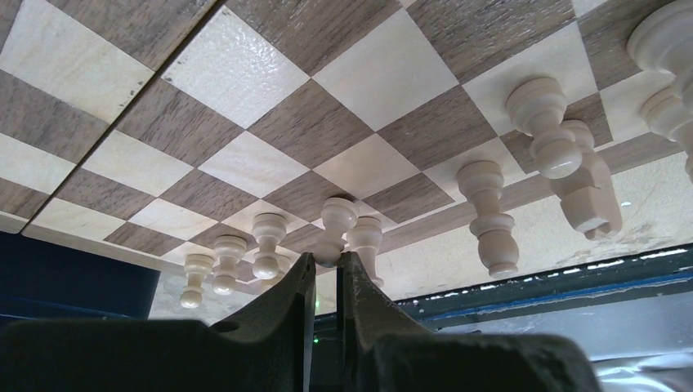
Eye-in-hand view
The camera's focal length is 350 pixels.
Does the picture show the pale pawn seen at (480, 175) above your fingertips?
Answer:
yes
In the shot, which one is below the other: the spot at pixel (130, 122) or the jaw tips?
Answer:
the jaw tips
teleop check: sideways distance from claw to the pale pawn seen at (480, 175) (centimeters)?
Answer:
right by 5.5cm
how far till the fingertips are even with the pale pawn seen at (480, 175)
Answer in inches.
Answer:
0.5in
